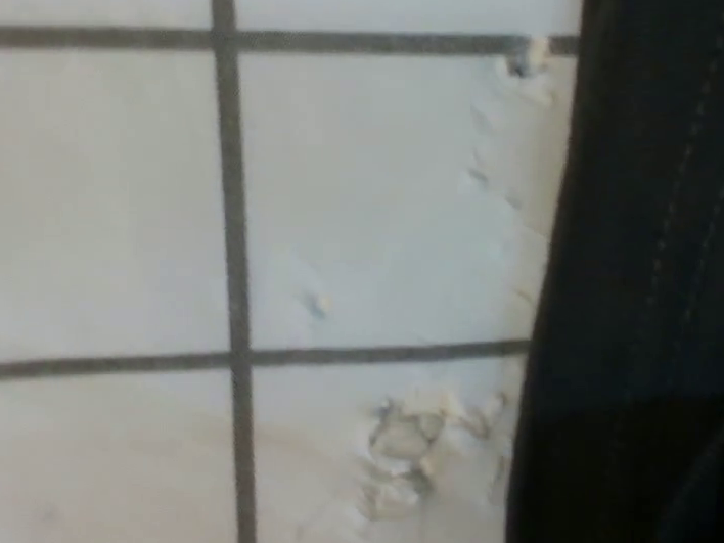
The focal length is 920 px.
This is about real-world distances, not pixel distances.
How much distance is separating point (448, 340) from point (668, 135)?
0.125ft

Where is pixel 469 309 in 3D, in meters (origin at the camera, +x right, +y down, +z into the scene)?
(0.014, 0.005, 0.119)

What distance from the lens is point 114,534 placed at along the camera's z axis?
12.8 centimetres

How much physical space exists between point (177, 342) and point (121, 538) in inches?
1.20

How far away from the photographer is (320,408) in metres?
0.123

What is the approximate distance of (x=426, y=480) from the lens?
12.9 cm

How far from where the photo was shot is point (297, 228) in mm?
113

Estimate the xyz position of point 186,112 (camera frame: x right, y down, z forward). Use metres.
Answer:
(-0.020, -0.018, 0.107)

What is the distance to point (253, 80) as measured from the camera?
106 millimetres

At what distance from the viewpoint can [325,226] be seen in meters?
0.113

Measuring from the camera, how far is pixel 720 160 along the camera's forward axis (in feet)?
0.361

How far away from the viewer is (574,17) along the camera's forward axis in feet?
0.347

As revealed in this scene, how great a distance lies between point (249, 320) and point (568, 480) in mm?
49

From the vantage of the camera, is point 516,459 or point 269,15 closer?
point 269,15

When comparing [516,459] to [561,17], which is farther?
[516,459]

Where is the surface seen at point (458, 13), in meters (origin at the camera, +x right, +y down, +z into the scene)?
(0.011, -0.029, 0.104)

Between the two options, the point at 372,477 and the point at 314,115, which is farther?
the point at 372,477

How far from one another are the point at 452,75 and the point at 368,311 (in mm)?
32

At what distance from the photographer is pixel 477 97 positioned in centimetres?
10.8

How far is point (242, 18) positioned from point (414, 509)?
0.071 m

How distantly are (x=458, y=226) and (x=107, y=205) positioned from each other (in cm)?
4.1
